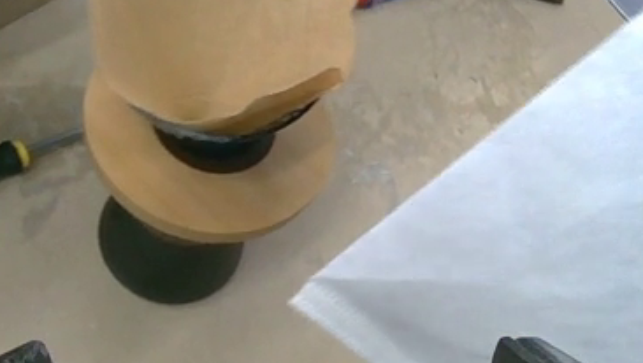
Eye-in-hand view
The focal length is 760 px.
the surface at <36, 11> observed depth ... 530 mm
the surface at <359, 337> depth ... 198 mm
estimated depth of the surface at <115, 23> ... 295 mm
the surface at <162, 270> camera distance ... 428 mm
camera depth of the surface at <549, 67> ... 671 mm
